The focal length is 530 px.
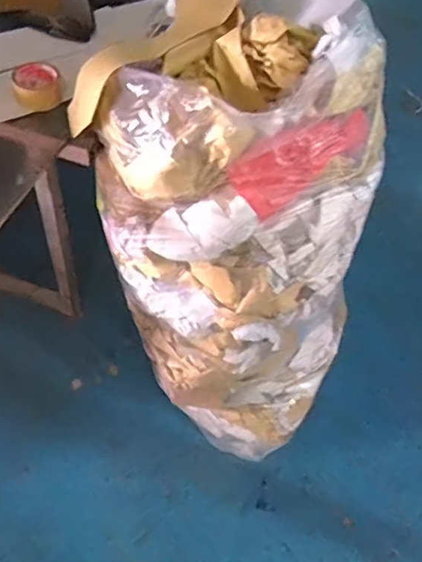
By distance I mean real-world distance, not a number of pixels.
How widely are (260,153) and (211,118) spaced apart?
0.104m

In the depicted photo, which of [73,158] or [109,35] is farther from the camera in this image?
[109,35]

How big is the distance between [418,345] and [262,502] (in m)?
0.595

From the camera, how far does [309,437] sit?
129.0 centimetres

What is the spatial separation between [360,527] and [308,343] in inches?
16.38

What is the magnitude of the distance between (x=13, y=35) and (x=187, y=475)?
102.8 cm

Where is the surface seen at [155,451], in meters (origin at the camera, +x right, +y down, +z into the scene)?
(-0.132, 0.399, 1.253)

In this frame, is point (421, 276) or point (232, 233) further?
point (421, 276)

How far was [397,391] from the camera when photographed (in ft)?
4.552

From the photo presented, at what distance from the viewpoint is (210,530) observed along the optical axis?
1.191m

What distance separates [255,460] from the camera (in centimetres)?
126.5

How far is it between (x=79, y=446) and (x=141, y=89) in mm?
833

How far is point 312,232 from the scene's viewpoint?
3.164ft

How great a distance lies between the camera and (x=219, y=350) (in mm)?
1092

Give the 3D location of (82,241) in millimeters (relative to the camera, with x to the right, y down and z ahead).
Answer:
(-331, -102, 1344)

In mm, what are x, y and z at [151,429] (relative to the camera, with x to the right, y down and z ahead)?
(-145, 353, 1270)

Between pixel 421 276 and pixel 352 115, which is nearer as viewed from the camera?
pixel 352 115

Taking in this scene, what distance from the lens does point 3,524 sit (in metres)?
1.149

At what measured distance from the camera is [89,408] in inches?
50.69

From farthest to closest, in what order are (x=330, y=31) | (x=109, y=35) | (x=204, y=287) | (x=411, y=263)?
(x=411, y=263)
(x=109, y=35)
(x=204, y=287)
(x=330, y=31)

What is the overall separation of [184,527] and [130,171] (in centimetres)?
79.6

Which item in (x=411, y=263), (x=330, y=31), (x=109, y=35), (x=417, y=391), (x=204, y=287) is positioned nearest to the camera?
(x=330, y=31)

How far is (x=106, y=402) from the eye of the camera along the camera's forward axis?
50.90 inches
